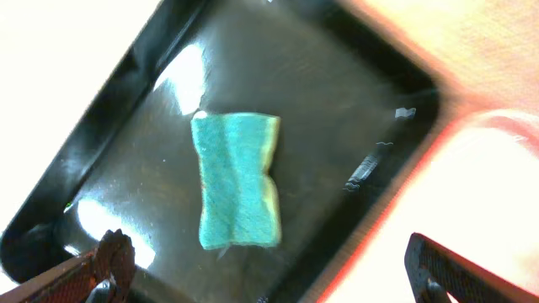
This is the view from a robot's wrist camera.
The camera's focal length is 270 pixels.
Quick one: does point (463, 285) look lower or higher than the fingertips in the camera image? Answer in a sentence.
Point (463, 285) is lower in the camera image.
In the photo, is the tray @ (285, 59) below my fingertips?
No.
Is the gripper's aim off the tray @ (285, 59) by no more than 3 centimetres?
No
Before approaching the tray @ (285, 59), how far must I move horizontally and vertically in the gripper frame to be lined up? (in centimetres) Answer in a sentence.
The alignment correction needed for the tray @ (285, 59) in the gripper's frame is 1.1 centimetres to the right and 4.6 centimetres up.
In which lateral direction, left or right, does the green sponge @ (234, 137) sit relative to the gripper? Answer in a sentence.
The side of the gripper that the green sponge is on is the left.
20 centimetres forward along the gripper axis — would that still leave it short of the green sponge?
No
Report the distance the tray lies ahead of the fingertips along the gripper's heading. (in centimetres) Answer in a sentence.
The forward distance from the fingertips along the gripper's pointing direction to the tray is 13.8 centimetres.
